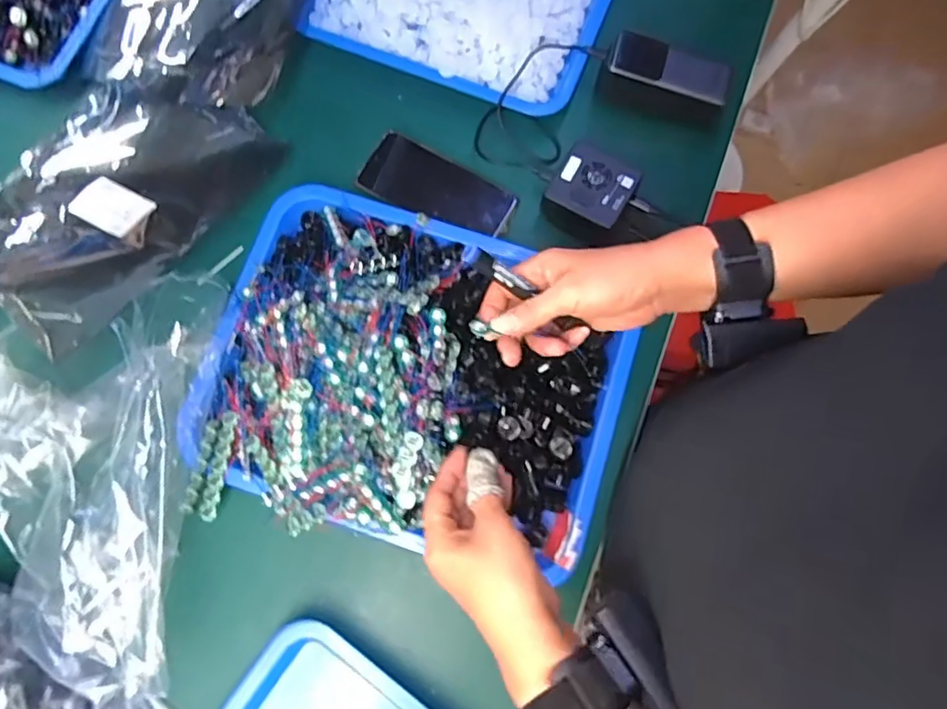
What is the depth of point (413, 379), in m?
0.49
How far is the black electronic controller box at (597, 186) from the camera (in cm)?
57.9
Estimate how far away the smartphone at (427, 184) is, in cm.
62.7
